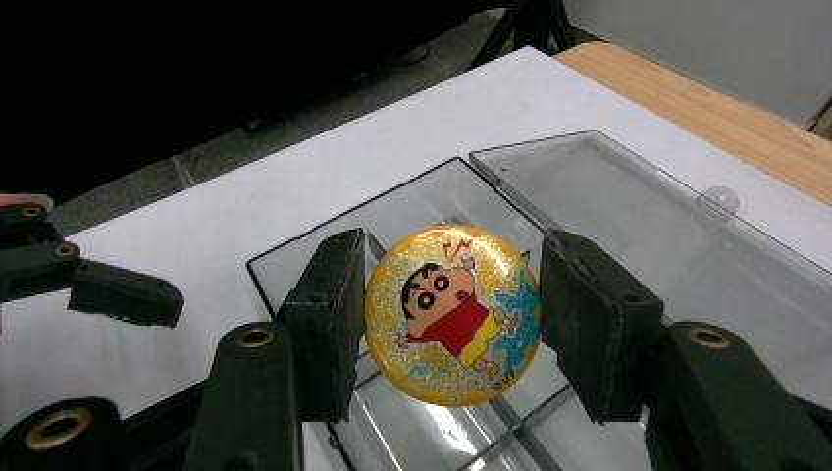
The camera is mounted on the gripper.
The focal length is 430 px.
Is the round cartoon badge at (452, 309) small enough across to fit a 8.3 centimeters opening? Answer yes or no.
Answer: Yes
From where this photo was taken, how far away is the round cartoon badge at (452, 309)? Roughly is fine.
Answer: About 9 centimeters
